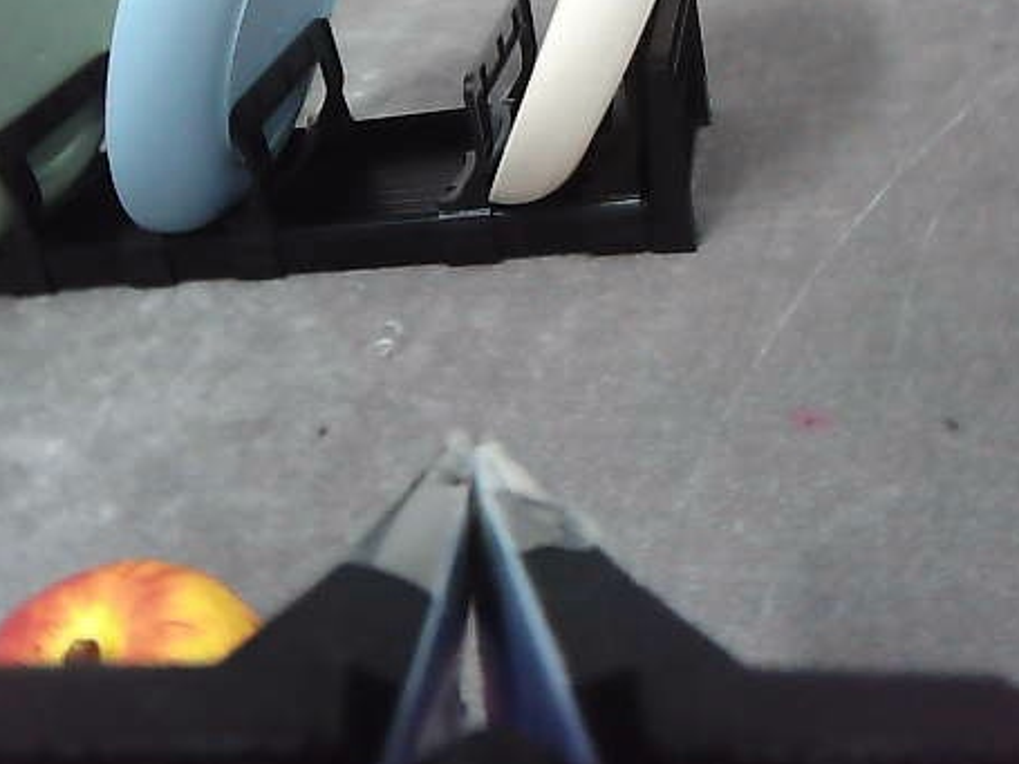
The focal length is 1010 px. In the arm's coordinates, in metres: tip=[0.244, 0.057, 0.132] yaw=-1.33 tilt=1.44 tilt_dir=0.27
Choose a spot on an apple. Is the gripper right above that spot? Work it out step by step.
Apple: at (110, 621)
Spot straight below the gripper: below the picture
Offset right in the picture: about -0.092 m
Offset up in the picture: about 0.046 m
Picture right, in the arm's axes = (cos(yaw), sin(yaw)) = (cos(-1.33), sin(-1.33)) = (0.238, -0.971)
Picture up, in the arm's axes = (-sin(yaw), cos(yaw)) = (0.971, 0.238)
Move = offset right * picture right + offset up * picture up = -0.092 * (0.238, -0.971) + 0.046 * (0.971, 0.238) = (0.023, 0.100) m
Target = tip + move = (0.244, 0.057) + (0.023, 0.100) = (0.267, 0.157) m
Length of the move = sqrt(0.023^2 + 0.100^2) = 0.103 m
Lined up (within 0.02 m)? 0.103 >= 0.02, so no
